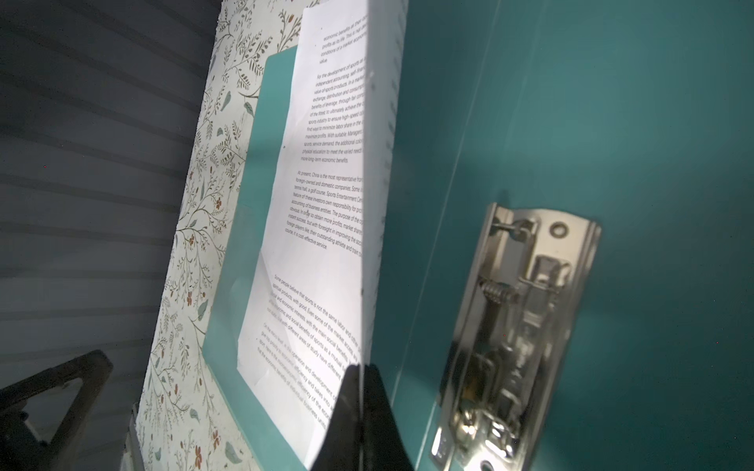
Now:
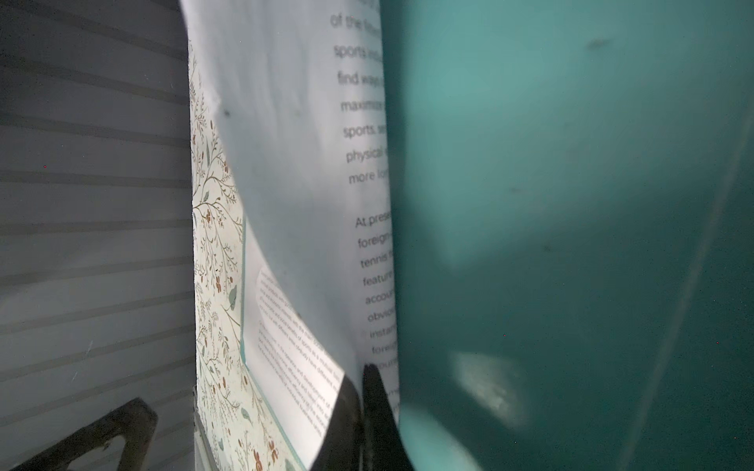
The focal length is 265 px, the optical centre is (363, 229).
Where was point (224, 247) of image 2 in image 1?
[202, 267]
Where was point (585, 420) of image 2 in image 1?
[385, 358]
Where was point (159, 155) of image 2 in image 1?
[155, 181]
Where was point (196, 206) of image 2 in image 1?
[180, 229]
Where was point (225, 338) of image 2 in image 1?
[186, 346]
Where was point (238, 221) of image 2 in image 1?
[220, 248]
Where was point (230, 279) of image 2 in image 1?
[202, 294]
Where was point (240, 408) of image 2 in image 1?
[190, 409]
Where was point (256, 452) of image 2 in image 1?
[198, 447]
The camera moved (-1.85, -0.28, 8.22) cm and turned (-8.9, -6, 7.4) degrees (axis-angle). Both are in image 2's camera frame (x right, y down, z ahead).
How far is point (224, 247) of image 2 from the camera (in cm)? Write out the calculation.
Same point in image 1: (202, 267)
Lens distortion: small
Without the rotation = (202, 267) rotated by (8.9, 6, -7.4) degrees = (243, 242)
Shift in x = 243 − 224 = 19 px
Pixels from centre = 243 − 363 = -120 px
Depth = (focal length × move right − pixels from centre × move ahead) ÷ shift = (265 × (-1.85) − (-120) × 8.22) ÷ 19 = (-490.25 − (-986.4)) ÷ 19 = 496.15 ÷ 19 = 26.1 cm
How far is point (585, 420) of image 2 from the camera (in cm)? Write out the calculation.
Same point in image 1: (385, 358)
Lens distortion: small, but non-square pixels can throw off triangulation
Estimated depth ≈ 6.0 cm
